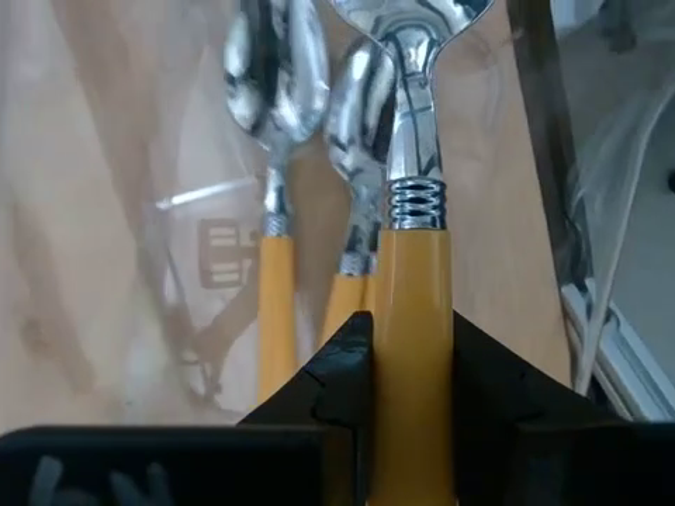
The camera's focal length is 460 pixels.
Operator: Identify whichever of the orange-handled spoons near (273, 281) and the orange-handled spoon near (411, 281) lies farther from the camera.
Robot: the orange-handled spoons
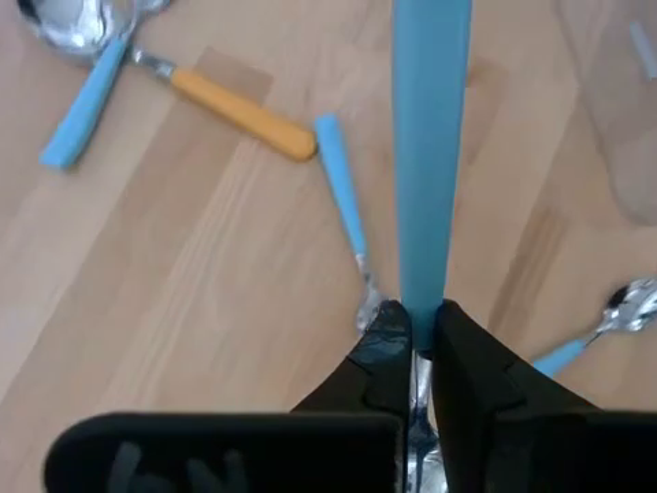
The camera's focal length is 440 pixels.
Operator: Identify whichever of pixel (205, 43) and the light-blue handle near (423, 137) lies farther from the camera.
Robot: pixel (205, 43)
